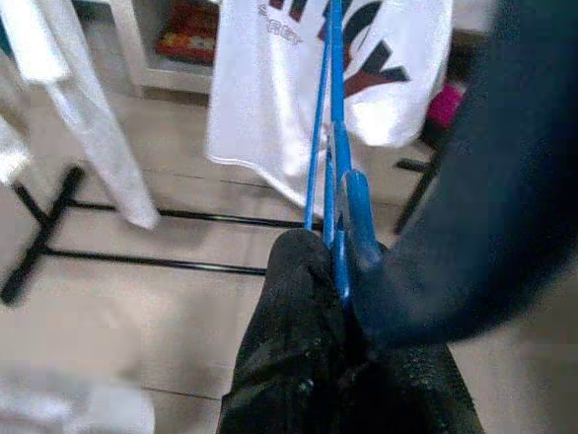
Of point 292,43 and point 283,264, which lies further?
point 292,43

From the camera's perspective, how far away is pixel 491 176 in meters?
0.046

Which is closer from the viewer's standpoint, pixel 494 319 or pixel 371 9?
pixel 494 319

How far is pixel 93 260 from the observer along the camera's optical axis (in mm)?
875

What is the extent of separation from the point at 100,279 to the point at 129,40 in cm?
67.1

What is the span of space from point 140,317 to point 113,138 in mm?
405

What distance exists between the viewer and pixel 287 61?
559 mm

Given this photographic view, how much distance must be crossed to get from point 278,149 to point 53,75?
33.7cm

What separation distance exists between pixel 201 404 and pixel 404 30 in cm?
68.9

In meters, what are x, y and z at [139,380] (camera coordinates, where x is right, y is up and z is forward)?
(-0.275, -0.300, 0.746)

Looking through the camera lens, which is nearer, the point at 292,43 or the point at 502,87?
the point at 502,87

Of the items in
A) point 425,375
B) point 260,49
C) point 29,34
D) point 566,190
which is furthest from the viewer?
point 260,49

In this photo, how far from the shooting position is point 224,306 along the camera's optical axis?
2.724ft

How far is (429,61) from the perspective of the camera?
0.413 metres

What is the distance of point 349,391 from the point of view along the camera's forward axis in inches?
2.52

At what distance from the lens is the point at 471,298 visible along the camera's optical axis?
0.051m

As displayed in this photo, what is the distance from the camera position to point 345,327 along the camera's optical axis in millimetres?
68

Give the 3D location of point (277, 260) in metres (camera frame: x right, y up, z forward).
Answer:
(-0.002, -0.009, 0.080)

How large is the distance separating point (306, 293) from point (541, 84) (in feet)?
0.146

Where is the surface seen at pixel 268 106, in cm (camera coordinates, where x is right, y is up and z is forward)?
(-3.2, 17.3, 62.2)

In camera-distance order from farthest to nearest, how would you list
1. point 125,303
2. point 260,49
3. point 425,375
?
point 125,303
point 260,49
point 425,375

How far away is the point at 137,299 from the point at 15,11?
0.574 meters

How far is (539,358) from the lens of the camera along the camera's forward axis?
2.864ft
